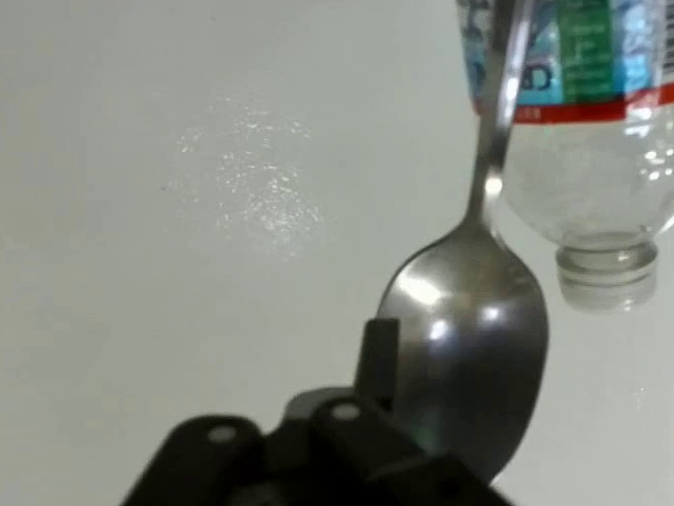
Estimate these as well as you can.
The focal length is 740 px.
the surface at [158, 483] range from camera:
0.102 metres.
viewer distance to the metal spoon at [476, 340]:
0.160 metres.
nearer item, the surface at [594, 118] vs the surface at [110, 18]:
The surface at [594, 118].
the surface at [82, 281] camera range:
0.437 metres.
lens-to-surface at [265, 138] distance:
0.385 metres.
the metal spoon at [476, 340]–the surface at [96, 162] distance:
0.297 metres.
